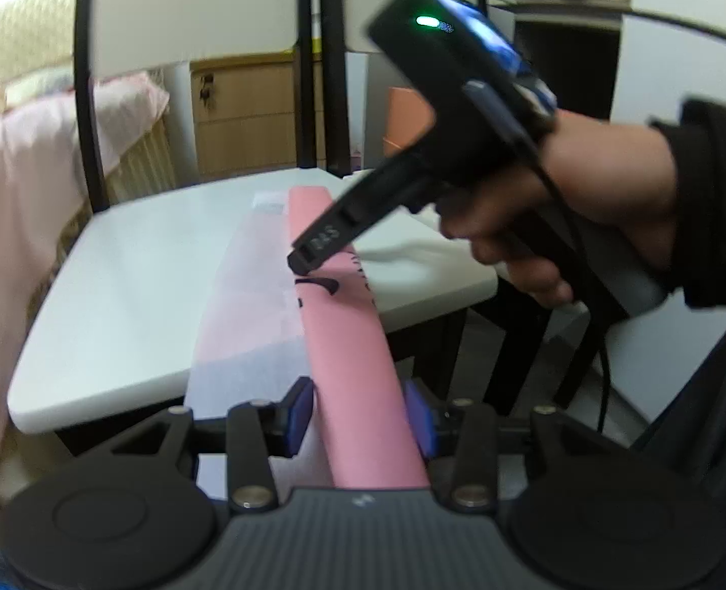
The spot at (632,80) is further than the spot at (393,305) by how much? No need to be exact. 18 centimeters.
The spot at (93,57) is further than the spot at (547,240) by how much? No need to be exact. 17 centimeters.
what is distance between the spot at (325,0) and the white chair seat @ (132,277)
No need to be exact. 46 centimeters.
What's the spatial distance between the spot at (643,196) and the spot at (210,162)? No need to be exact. 101 centimeters.
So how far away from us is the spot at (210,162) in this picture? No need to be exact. 91 centimeters.
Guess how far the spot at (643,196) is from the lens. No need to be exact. 11 centimeters.
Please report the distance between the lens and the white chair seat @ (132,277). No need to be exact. 28 centimeters.
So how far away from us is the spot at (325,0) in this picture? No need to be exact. 41 centimeters.
